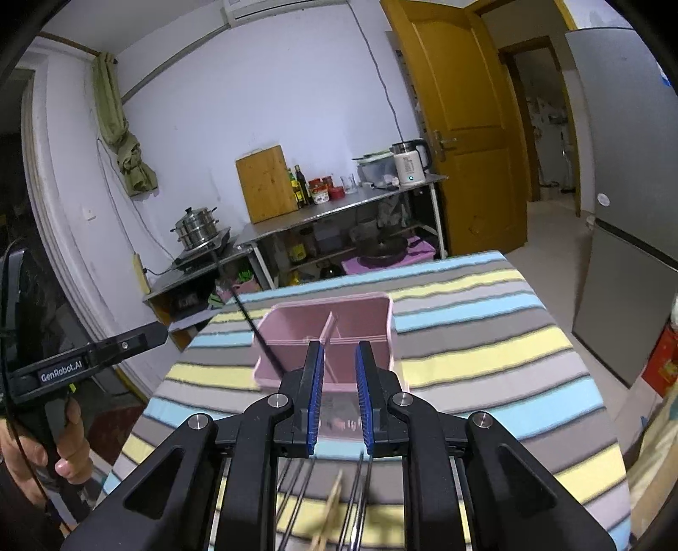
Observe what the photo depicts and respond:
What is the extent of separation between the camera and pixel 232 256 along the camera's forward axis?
120.7 cm

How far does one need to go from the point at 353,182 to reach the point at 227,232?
2.704ft

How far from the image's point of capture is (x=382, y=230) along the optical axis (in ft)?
5.325

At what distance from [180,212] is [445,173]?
1.706 meters

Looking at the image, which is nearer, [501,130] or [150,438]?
[150,438]

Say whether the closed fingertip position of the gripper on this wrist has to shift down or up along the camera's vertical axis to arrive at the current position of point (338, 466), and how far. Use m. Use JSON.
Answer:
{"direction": "down", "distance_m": 0.166}

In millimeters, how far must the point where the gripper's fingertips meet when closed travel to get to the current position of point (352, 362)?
130

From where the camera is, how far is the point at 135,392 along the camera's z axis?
3.498 feet

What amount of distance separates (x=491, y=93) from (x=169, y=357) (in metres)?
2.661

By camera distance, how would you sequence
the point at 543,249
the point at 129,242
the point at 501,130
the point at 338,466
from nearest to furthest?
the point at 338,466 < the point at 129,242 < the point at 501,130 < the point at 543,249

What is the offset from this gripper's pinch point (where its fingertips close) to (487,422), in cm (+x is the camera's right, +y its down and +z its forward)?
(4.5, 0.6, -6.7)

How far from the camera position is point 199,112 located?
4.065ft

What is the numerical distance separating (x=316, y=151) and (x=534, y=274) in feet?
5.509

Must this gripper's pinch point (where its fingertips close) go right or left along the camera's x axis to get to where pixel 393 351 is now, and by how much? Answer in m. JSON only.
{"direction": "right", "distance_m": 0.048}

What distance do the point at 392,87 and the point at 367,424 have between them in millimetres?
1949

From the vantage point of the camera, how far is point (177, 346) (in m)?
1.373

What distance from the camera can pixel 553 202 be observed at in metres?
2.279

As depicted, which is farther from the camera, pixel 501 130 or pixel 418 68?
pixel 501 130

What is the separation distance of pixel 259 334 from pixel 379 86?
5.934ft

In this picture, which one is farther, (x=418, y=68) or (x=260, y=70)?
(x=260, y=70)

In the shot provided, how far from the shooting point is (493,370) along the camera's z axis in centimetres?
27.5

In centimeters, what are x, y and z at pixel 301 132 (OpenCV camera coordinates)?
(-22.4, -95.9, 144.1)

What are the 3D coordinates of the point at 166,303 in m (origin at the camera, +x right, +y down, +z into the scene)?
(-1.037, 0.114, 1.335)

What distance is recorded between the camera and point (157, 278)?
53.68 inches

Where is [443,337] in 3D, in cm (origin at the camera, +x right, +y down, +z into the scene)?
(15.6, 7.8, 35.8)

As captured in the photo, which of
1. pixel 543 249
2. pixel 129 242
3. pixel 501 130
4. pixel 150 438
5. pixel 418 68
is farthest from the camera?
pixel 543 249

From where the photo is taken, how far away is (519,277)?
16.49 inches
